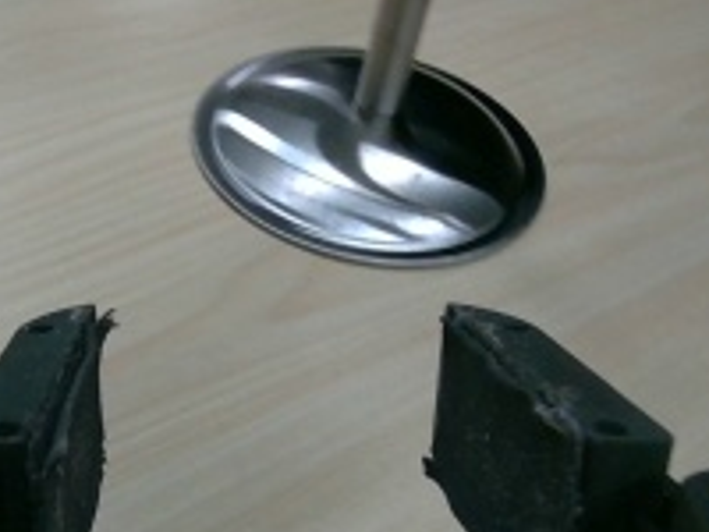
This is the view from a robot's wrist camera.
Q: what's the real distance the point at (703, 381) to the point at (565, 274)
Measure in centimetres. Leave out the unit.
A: 5.8
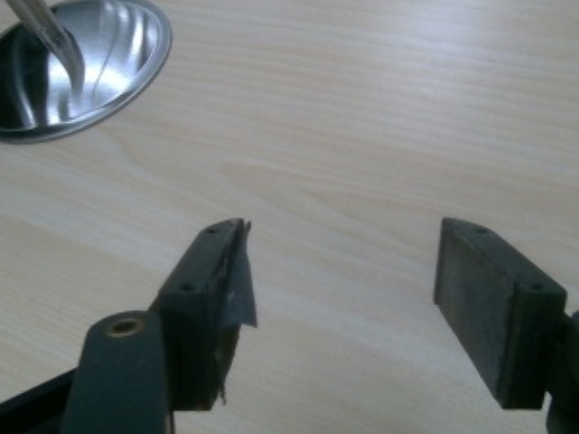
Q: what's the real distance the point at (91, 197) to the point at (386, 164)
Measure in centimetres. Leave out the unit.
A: 16.1
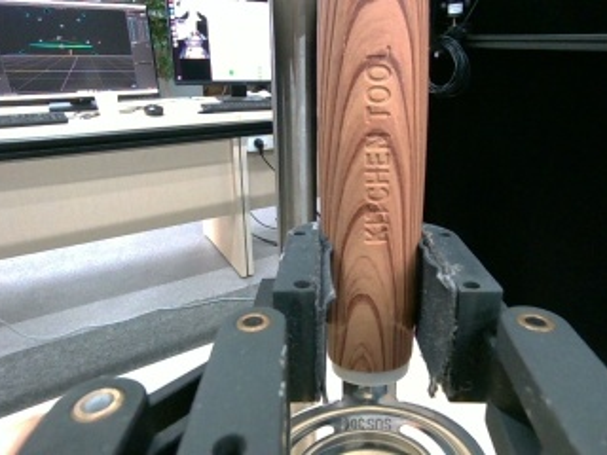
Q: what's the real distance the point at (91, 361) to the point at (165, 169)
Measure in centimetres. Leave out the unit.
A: 72.8
